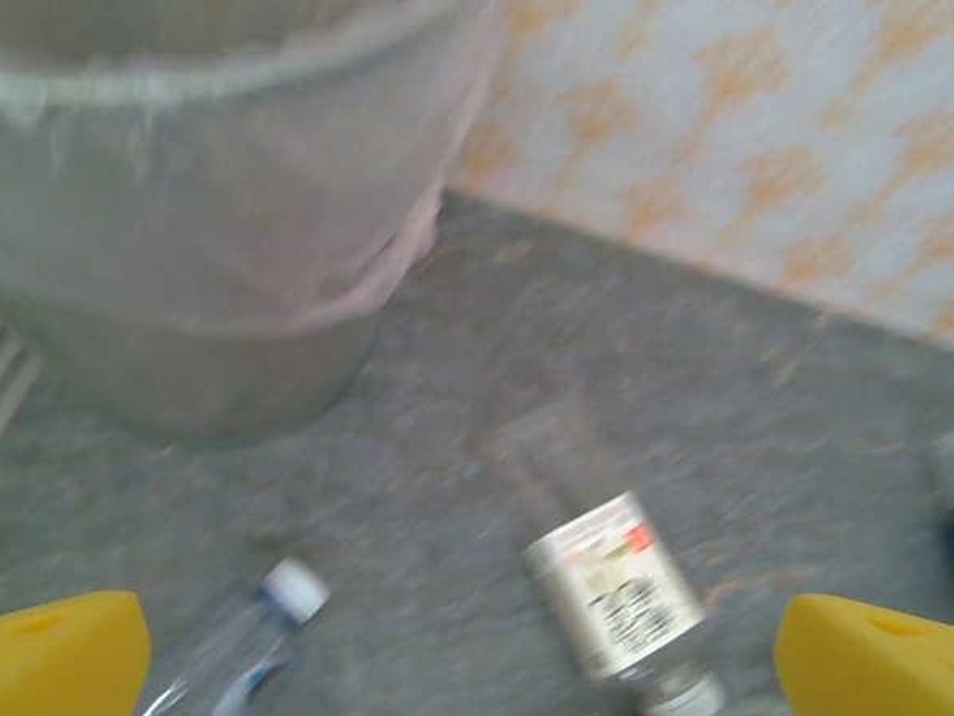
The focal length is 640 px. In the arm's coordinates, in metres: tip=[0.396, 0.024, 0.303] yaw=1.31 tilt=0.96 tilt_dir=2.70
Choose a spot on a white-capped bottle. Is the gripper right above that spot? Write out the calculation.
White-capped bottle: pixel (634, 621)
Spot straight below the gripper: (340, 696)
Offset right in the picture: about 0.151 m
Offset up in the picture: about 0.035 m
Picture right, in the arm's axes = (cos(yaw), sin(yaw)) = (cos(1.31), sin(1.31)) = (0.258, 0.966)
Picture up, in the arm's axes = (-sin(yaw), cos(yaw)) = (-0.966, 0.258)
Move = offset right * picture right + offset up * picture up = 0.151 * (0.258, 0.966) + 0.035 * (-0.966, 0.258) = (0.005, 0.155) m
New position = tip + move = (0.396, 0.024) + (0.005, 0.155) = (0.401, 0.179) m
Distance to move = sqrt(0.005^2 + 0.155^2) = 0.155 m
Lined up (within 0.02 m)? 0.155 >= 0.02, so no
